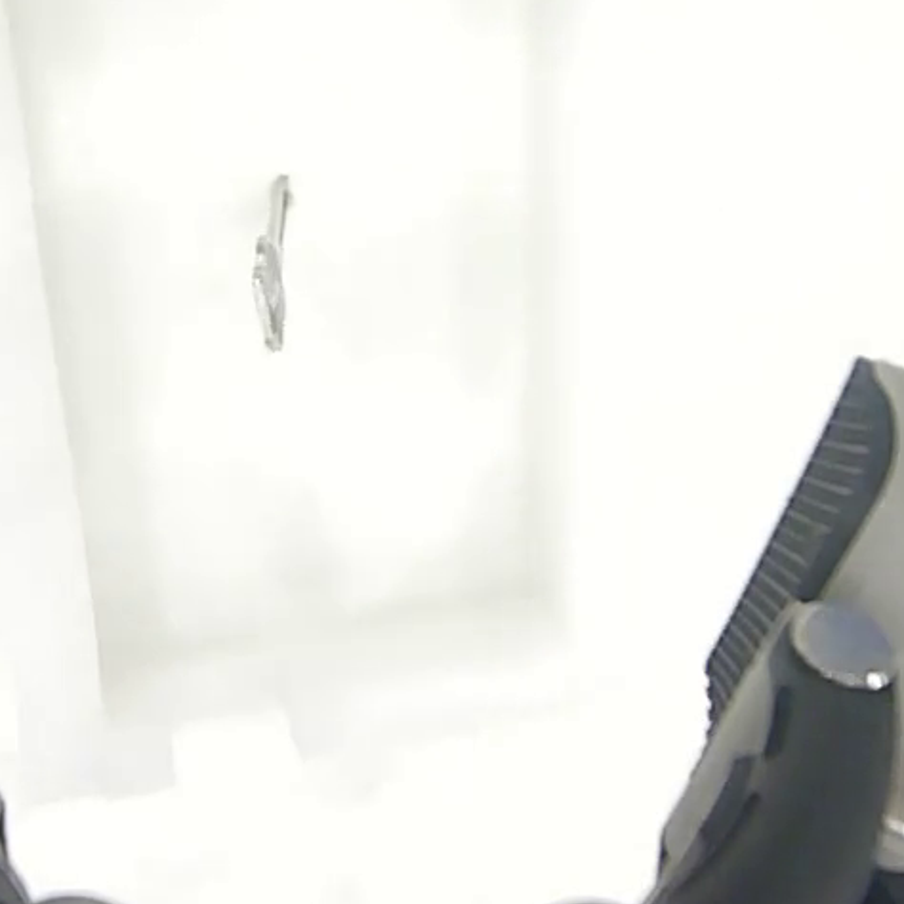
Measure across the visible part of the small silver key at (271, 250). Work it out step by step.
Actual span ≈ 4.1 cm
Endpoints: (266, 347), (275, 176)
Apparent span = √((275 − 266)² + (347 − 176)²) = 171 px
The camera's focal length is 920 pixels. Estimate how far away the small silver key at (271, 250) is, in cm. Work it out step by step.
Distance = focal length × actual span ÷ apparent span = 920 × 4.1 ÷ 171 = 22.1 cm
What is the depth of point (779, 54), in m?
0.250
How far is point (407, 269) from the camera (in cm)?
22.7
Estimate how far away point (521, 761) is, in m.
0.298
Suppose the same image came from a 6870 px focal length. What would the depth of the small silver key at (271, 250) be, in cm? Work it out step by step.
Distance = focal length × actual span ÷ apparent span = 6870 × 4.1 ÷ 171 = 164.7 cm
